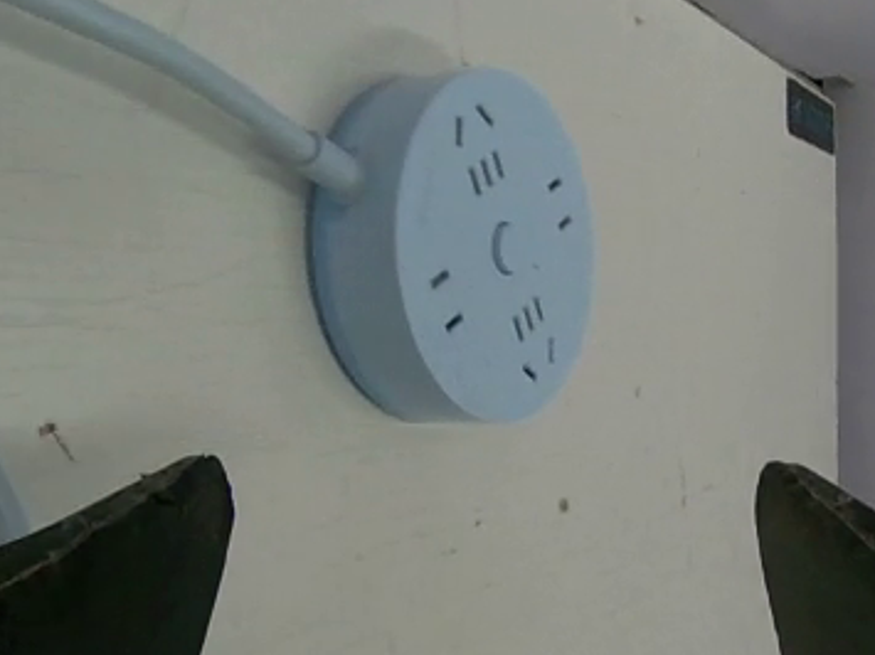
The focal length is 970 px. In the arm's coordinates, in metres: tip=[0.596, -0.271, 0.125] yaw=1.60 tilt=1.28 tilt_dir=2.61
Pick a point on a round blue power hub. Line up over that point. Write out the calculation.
Round blue power hub: pixel (457, 242)
Spot straight below the gripper: (89, 467)
Error right in the image: about 0.083 m
Error up in the image: about 0.058 m
Image right, in the arm's axes = (cos(yaw), sin(yaw)) = (cos(1.60), sin(1.60)) = (-0.029, 1.000)
Image up, in the arm's axes = (-sin(yaw), cos(yaw)) = (-1.000, -0.029)
Move = error right * image right + error up * image up = 0.083 * (-0.029, 1.000) + 0.058 * (-1.000, -0.029) = (-0.060, 0.081) m
Target = tip + move = (0.596, -0.271) + (-0.060, 0.081) = (0.536, -0.190) m
Distance to move = sqrt((-0.060)^2 + 0.081^2) = 0.101 m
Lined up before moving (within 0.02 m)? 0.101 >= 0.02, so no
